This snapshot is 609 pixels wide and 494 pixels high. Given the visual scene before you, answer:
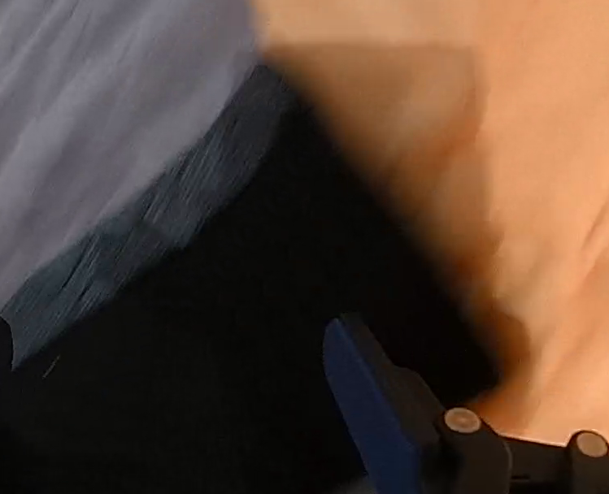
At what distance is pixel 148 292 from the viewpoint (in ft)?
0.645

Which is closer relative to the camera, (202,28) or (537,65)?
(537,65)

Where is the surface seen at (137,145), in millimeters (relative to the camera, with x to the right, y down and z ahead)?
(-77, -47, 220)

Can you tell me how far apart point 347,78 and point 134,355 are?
0.139 metres

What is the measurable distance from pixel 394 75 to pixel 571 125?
6.6 centimetres

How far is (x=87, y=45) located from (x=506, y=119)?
0.206 m

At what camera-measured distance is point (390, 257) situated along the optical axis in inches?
6.52

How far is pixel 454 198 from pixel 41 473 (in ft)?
0.748

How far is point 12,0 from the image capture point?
26.2cm

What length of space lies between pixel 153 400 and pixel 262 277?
7.2 centimetres

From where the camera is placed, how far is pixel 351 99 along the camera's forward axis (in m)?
0.180

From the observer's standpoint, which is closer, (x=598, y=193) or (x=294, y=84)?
(x=598, y=193)

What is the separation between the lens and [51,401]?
0.214m

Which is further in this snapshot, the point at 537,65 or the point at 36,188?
the point at 36,188

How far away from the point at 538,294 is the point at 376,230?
0.195 feet

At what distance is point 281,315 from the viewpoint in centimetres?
17.6

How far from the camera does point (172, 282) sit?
193mm

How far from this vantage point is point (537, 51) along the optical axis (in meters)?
0.151

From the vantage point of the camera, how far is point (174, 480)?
0.185 m

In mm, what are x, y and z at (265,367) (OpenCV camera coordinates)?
(-13, 43, 177)

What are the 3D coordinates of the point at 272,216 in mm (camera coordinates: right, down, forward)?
(-11, -11, 181)
